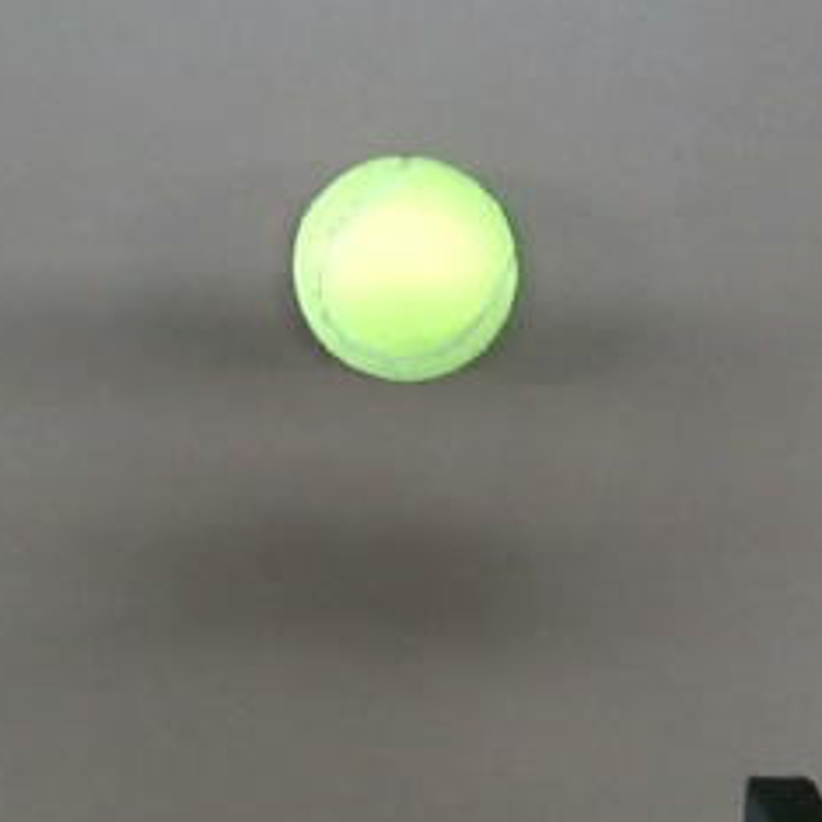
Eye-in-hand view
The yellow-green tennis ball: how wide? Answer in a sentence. I'd say 2.5in.
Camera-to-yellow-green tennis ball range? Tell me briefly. Approximately 15.0in.
